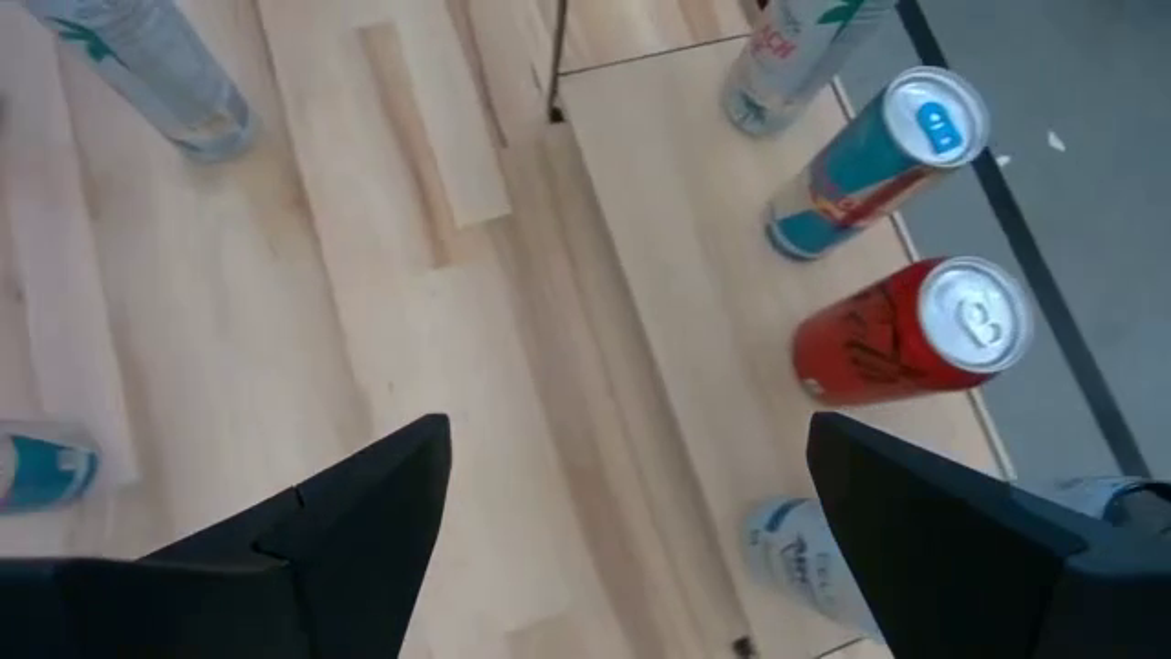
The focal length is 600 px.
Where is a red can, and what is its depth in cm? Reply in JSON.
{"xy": [928, 330], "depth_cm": 26.5}
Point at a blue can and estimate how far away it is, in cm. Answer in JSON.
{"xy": [912, 138], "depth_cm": 27.2}
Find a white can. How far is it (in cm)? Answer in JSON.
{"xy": [794, 559], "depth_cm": 28.9}
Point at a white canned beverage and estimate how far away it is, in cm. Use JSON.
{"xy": [132, 35], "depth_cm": 29.8}
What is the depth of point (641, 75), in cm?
41.5
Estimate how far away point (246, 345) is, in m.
0.388
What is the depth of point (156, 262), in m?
0.392
